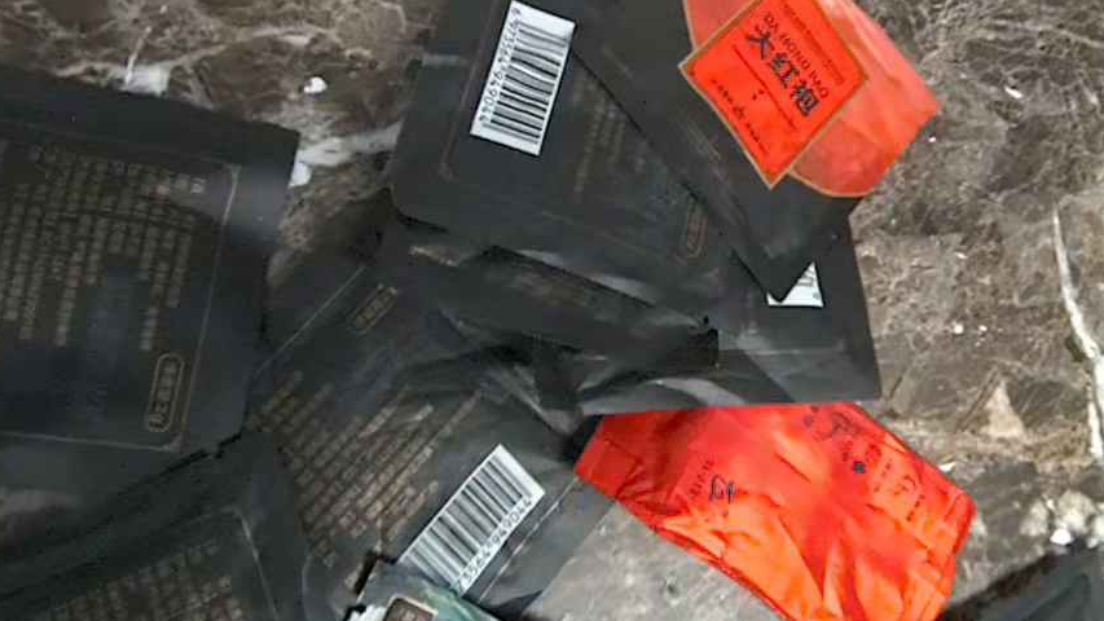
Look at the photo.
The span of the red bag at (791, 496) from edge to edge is 2.0 in.
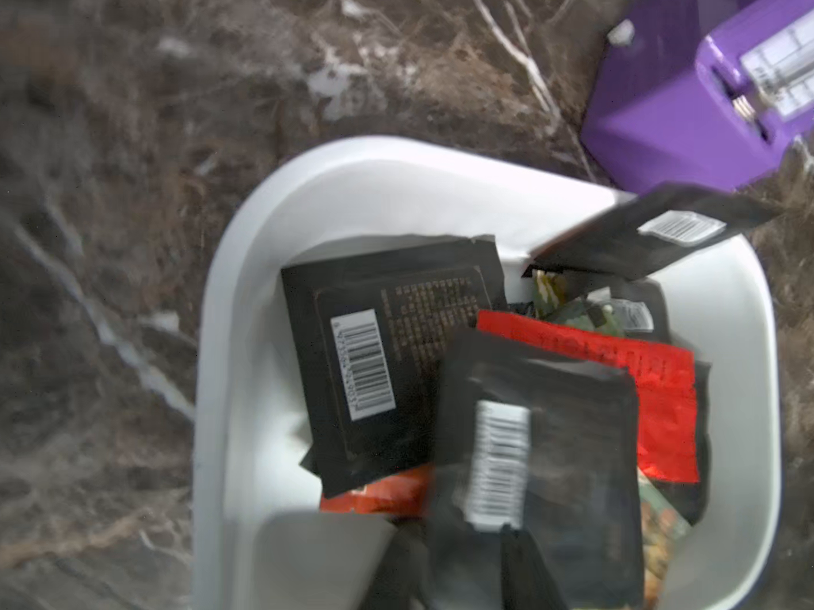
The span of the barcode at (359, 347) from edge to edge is 0.6 in.
